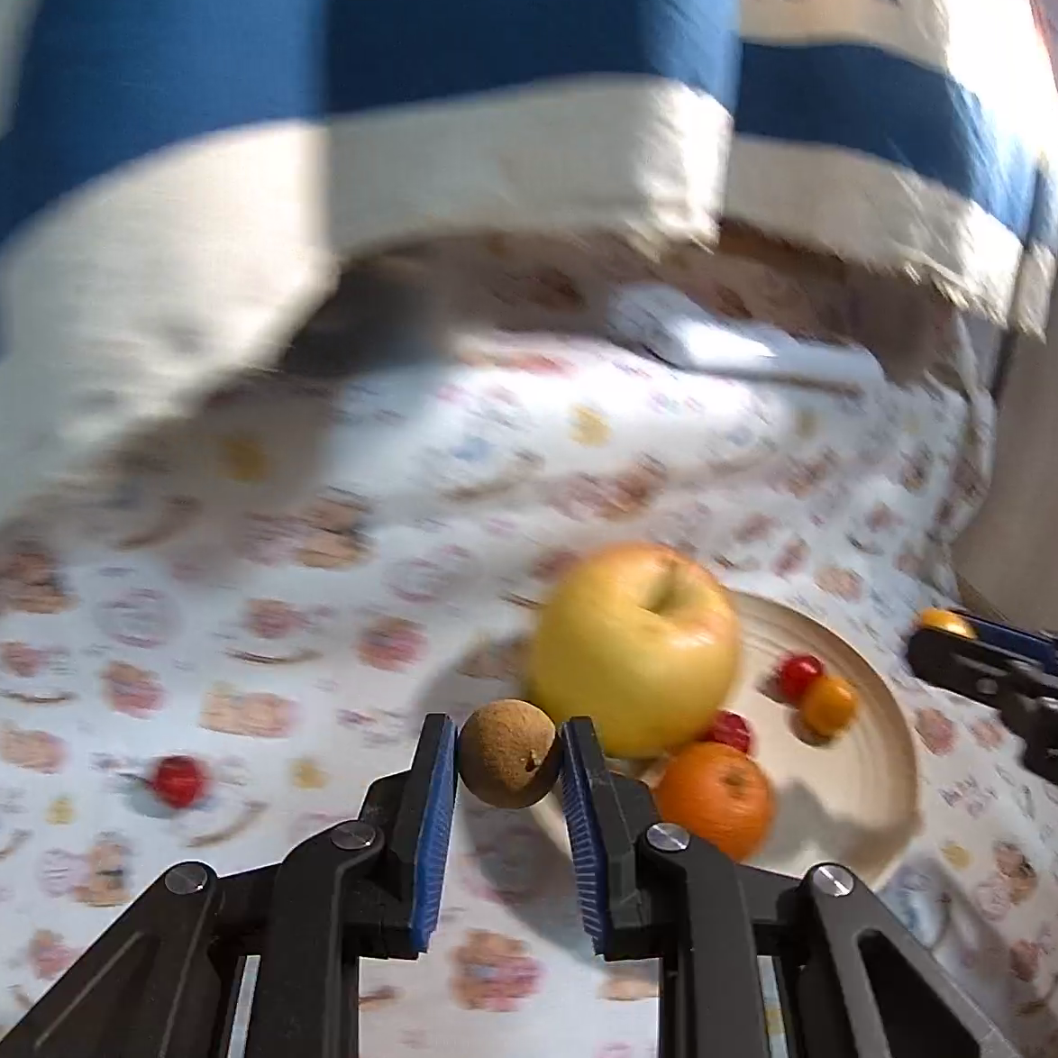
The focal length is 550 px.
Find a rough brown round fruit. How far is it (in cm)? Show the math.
Pixel: (507, 753)
Edge pixels: (508, 699), (508, 808)
Span in pixels = 808 − 699 = 109 px
Actual span ≈ 2.4 cm
Distance from the camera = focal length × actual span / span in pixels = 550 × 2.4 / 109 = 12.1 cm
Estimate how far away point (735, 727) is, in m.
0.215
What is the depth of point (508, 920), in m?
0.176
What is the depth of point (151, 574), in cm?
18.8
